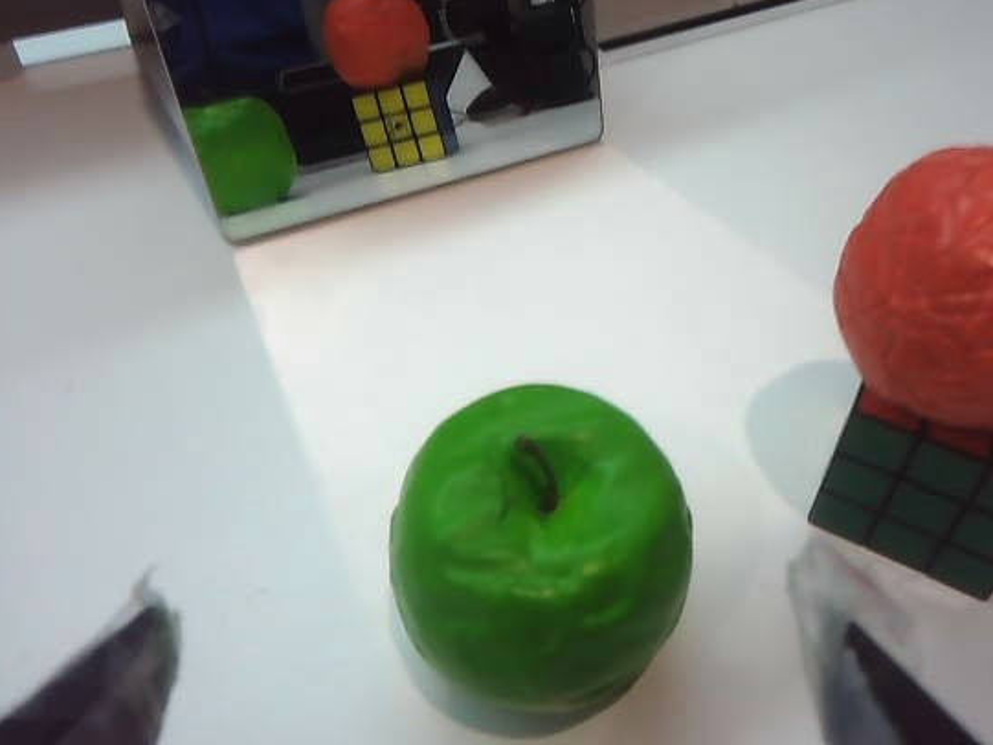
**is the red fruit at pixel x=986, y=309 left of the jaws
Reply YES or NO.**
NO

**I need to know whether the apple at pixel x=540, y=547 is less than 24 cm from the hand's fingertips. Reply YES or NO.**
YES

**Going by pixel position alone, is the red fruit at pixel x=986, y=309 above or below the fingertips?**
above

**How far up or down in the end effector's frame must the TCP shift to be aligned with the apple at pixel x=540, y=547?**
down: 6.3 cm

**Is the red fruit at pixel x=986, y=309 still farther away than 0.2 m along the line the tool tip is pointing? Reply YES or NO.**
NO

